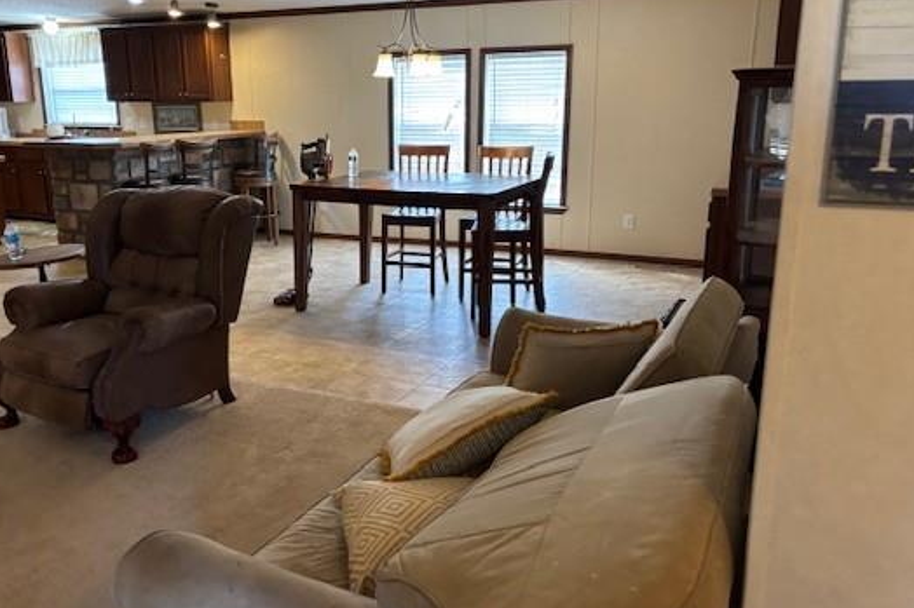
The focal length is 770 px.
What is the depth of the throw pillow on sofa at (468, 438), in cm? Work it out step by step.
Opposite edges: (386, 479), (538, 392)
Physical span ≈ 37.3 cm
Span in the image = √((538 − 386)² + (479 − 392)²) = 175 px
Depth = focal length × physical span ÷ span in the image = 770 × 37.3 ÷ 175 = 164.1 cm
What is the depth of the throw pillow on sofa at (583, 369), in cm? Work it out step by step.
Opposite edges: (514, 352), (649, 348)
Physical span ≈ 35.1 cm
Span in the image = √((649 − 514)² + (352 − 348)²) = 135 px
Depth = focal length × physical span ÷ span in the image = 770 × 35.1 ÷ 135 = 200.2 cm
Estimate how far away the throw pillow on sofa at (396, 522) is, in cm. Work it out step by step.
Opposite edges: (463, 478), (357, 593)
Physical span ≈ 30.3 cm
Span in the image = √((463 − 357)² + (593 − 478)²) = 156 px
Depth = focal length × physical span ÷ span in the image = 770 × 30.3 ÷ 156 = 149.6 cm
